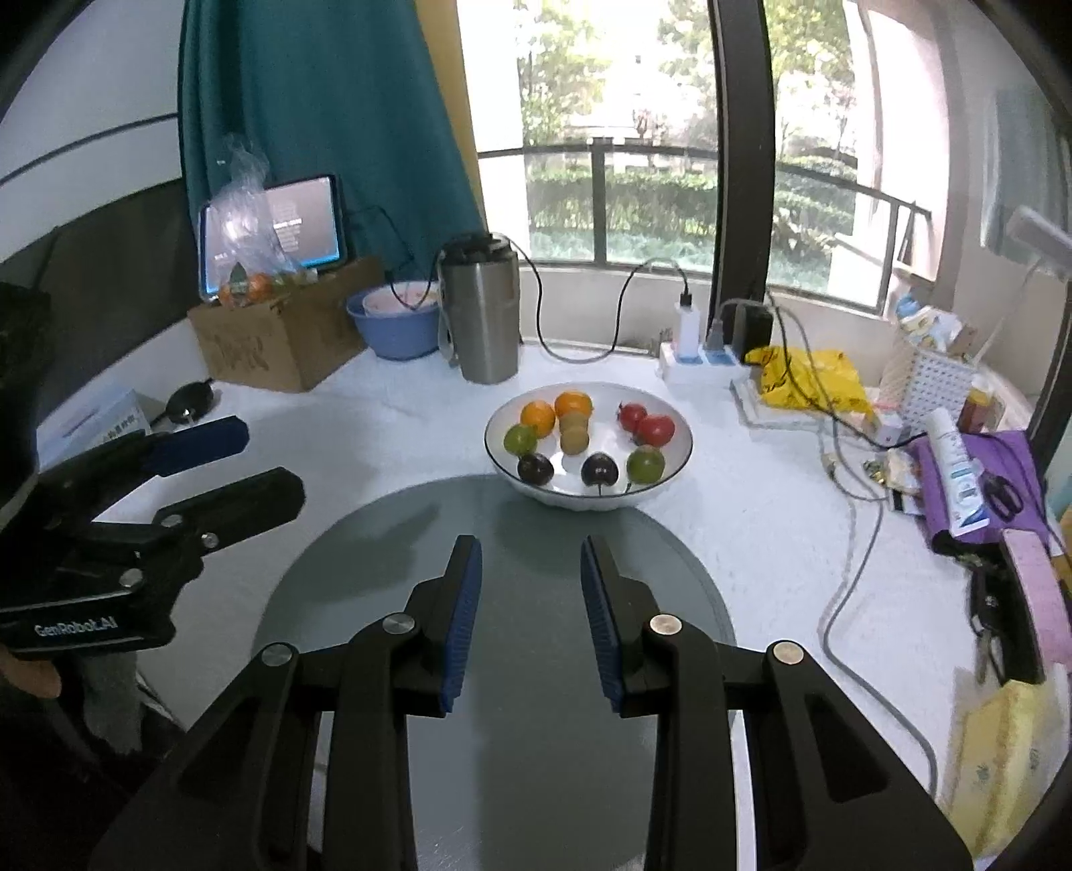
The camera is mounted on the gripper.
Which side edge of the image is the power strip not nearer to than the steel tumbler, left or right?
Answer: left
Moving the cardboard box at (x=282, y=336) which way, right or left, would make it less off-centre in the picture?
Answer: right
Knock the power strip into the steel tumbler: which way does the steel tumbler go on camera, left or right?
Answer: left
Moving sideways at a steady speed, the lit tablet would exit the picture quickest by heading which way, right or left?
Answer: left
